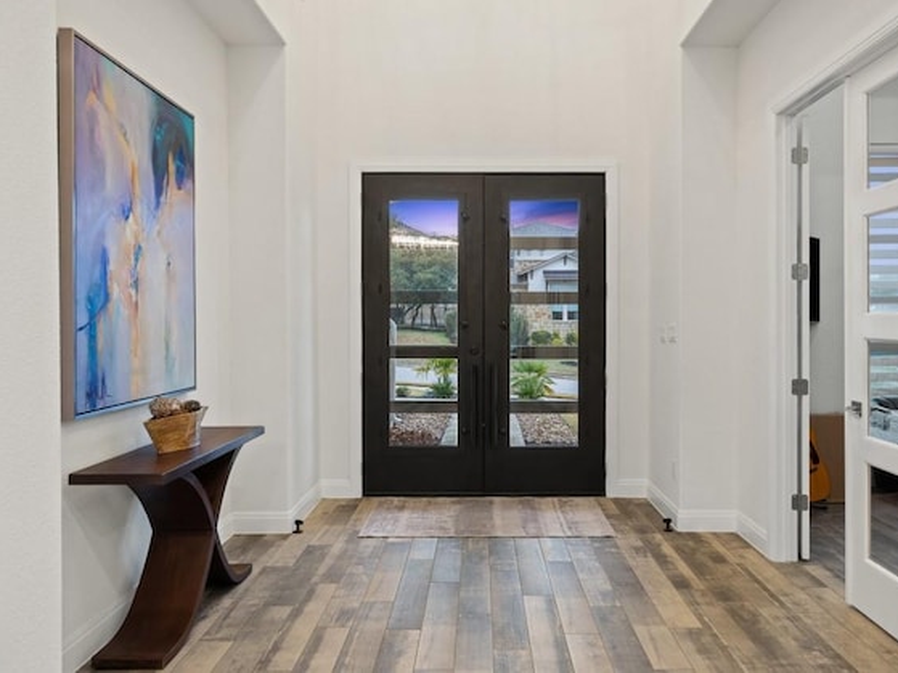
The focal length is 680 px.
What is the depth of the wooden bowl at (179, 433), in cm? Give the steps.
Endpoints: (144, 425), (206, 411)
Actual size ≈ 25.2 cm
Apparent size = √((206 − 144)² + (425 − 411)²) = 64 px
Distance = focal length × actual size ÷ apparent size = 680 × 25.2 ÷ 64 = 267.8 cm
